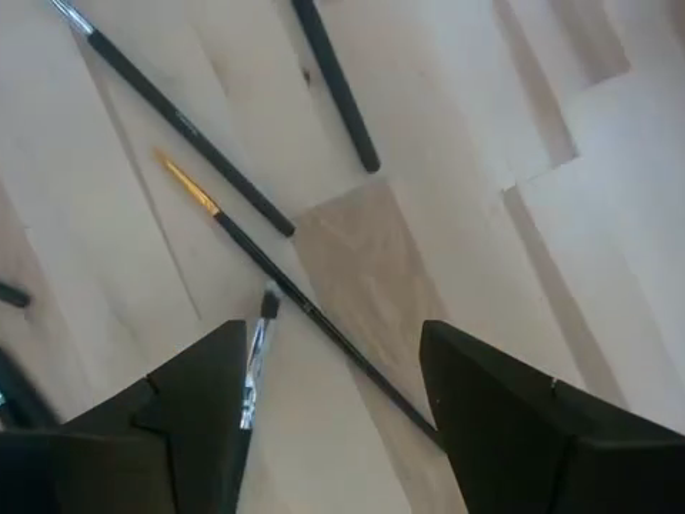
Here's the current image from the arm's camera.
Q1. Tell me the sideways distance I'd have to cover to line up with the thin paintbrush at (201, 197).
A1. Left 48 mm

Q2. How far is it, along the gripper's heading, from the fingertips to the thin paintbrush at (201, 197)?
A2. 75 mm

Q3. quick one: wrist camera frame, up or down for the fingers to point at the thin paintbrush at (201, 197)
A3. Up

